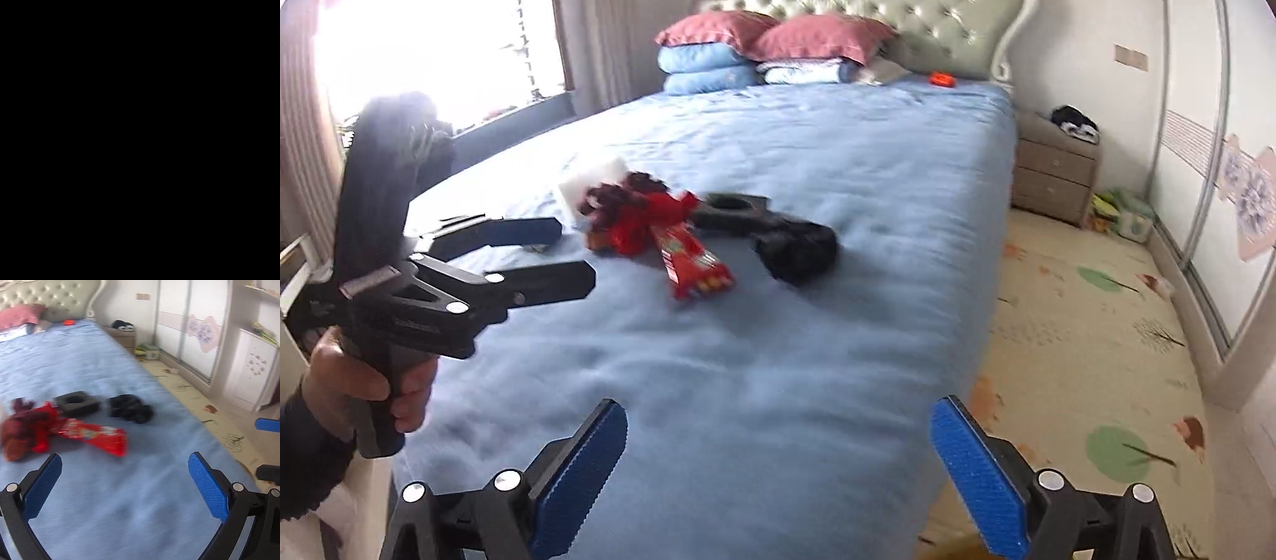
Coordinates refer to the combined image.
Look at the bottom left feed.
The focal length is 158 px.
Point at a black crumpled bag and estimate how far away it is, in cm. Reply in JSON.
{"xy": [131, 408], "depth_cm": 24.9}
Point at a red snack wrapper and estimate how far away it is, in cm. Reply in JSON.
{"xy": [96, 437], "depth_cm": 20.8}
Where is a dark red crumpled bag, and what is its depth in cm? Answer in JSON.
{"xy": [22, 434], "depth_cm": 17.7}
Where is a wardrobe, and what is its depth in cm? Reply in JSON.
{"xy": [188, 316], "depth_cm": 138.5}
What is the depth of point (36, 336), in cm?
100.5
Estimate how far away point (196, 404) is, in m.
1.266
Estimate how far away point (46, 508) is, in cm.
13.7
